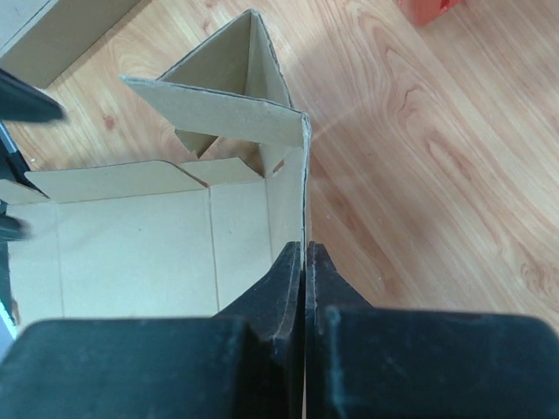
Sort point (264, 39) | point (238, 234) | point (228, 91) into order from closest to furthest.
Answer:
point (264, 39) → point (228, 91) → point (238, 234)

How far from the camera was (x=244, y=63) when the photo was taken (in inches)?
7.56

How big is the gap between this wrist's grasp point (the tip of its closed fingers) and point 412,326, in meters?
0.117

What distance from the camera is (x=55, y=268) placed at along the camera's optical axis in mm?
412

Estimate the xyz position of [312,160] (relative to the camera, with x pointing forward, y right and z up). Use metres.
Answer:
(0.334, 0.030, 0.044)

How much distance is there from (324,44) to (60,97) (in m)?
0.293

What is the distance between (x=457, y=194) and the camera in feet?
0.973

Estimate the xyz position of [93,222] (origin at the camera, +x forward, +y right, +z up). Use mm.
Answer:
(401, -193, -13)

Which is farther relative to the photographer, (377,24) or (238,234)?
(238,234)

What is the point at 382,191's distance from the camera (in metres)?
0.316

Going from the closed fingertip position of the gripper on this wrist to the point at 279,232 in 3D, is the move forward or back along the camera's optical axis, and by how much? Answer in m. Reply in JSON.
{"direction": "forward", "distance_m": 0.187}

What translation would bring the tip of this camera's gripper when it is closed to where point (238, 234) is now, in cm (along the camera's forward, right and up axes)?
(20.9, -4.2, -0.7)

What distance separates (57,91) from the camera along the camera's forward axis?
420 millimetres

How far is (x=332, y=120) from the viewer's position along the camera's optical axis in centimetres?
32.6

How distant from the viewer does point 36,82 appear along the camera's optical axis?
1.345ft

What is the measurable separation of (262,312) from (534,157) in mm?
289

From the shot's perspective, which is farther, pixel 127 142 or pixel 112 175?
pixel 127 142

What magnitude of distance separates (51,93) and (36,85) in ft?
0.049

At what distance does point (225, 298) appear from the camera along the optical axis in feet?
1.191

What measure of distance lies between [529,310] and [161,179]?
0.338m

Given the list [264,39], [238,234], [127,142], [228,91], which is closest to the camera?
[264,39]

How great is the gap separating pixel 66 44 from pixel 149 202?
0.178m

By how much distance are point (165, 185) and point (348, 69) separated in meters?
0.202

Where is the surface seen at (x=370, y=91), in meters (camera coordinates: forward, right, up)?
(0.315, 0.078, 0.101)

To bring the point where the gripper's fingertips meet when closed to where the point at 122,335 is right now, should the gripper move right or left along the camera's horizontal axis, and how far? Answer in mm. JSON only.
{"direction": "left", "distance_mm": 17}

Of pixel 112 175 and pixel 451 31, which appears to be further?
pixel 112 175

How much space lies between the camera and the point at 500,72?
0.283m
